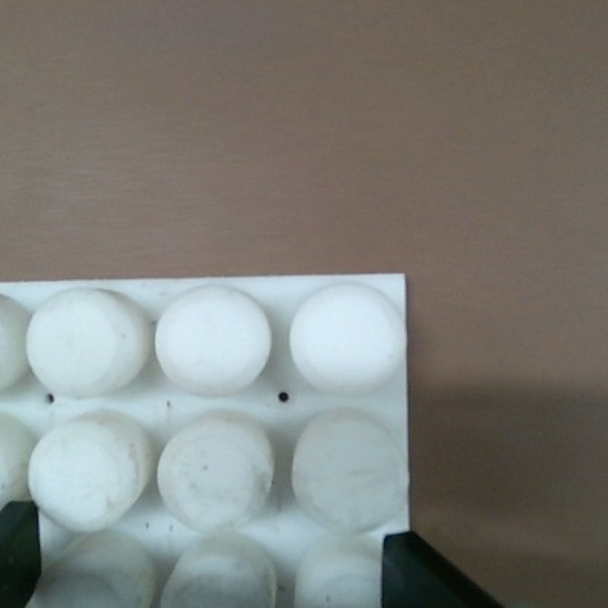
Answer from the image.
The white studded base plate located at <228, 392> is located 4.6 cm from the end effector's fingertips.
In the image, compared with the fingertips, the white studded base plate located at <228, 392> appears higher.
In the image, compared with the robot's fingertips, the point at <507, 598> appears lower.
